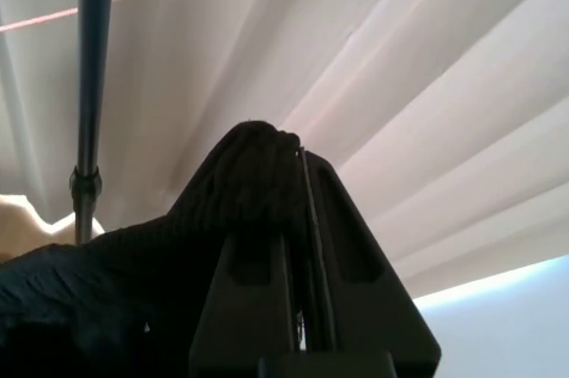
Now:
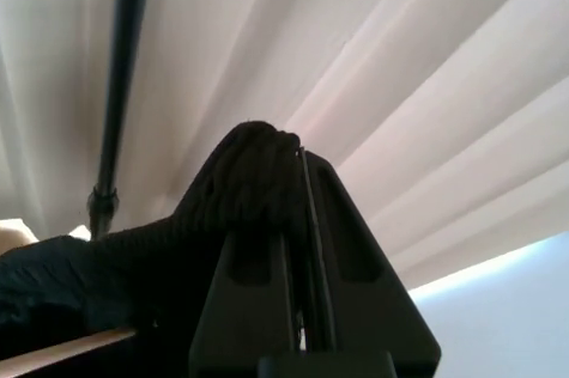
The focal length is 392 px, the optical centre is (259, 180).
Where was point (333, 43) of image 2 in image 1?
[337, 37]
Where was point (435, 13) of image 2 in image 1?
[445, 12]
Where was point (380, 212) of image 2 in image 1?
[382, 218]
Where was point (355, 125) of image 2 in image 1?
[358, 125]
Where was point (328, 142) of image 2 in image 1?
[330, 141]
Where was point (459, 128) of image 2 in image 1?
[467, 136]
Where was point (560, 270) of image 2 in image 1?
[567, 293]
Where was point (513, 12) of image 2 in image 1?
[528, 14]
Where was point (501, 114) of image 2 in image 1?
[512, 123]
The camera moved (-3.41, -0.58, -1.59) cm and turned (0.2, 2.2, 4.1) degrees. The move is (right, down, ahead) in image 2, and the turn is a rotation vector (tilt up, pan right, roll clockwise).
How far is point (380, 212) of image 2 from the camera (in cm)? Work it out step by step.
Same point in image 1: (382, 218)
Lens distortion: small
With the camera's turn undone = (382, 218) rotated by (-0.2, -2.2, -4.1) degrees = (368, 211)
Parallax in x = 368 - 380 = -12 px
Pixels from centre = 368 - 259 = 109 px
Depth = (focal length × move right - pixels from centre × move ahead) / parallax = (392 × (-3.41) - 109 × (-1.59)) / (-12) = (-1336.72 - (-173.31)) / (-12) = -1163.41 / (-12) = 97.0 cm
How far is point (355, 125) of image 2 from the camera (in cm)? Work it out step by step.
Same point in image 1: (358, 125)
Lens distortion: small
With the camera's turn undone = (358, 125) rotated by (-0.2, -2.2, -4.1) degrees = (338, 121)
Parallax in x = 338 - 355 = -17 px
Pixels from centre = 338 - 259 = 79 px
Depth = (focal length × move right - pixels from centre × move ahead) / parallax = (392 × (-3.41) - 79 × (-1.59)) / (-17) = (-1336.72 - (-125.61)) / (-17) = -1211.11 / (-17) = 71.2 cm
